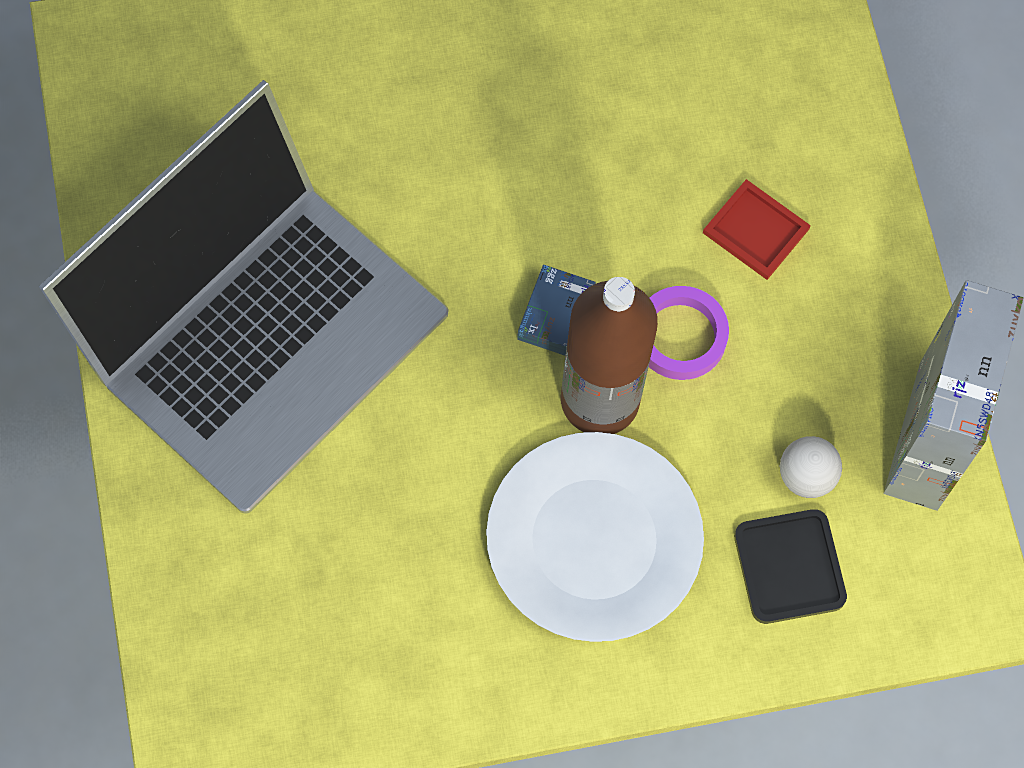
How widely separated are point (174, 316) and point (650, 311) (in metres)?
0.562

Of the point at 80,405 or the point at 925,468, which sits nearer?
the point at 925,468

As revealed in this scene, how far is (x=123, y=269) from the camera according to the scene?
2335 millimetres

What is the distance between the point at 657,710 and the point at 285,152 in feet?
2.386

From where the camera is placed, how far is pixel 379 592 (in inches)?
93.13

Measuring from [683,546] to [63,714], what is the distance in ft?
4.063

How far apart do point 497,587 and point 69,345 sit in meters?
1.284

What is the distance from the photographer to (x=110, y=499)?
7.855ft

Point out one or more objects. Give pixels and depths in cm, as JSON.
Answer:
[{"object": "bottle", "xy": [607, 356], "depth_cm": 220.9}]

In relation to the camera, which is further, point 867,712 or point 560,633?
point 867,712

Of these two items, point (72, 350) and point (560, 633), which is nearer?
point (560, 633)

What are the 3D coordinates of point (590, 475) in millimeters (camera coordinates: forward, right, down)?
(2410, 85, 100)

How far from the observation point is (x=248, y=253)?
248.3 centimetres

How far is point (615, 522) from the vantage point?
2.394 metres

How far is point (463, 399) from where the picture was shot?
2442 mm

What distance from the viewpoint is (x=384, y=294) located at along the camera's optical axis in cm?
247.0

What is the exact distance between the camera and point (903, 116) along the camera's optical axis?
3598mm

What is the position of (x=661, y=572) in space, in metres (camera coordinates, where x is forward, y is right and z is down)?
(2.371, 0.160, 0.202)
